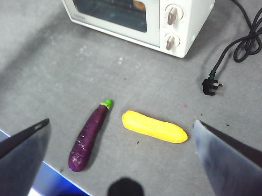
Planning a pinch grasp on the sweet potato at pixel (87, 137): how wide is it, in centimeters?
About 3.2 centimeters.
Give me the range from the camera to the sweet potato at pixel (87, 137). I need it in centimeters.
About 41.9 centimeters.
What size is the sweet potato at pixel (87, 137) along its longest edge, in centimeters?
About 15.5 centimeters.
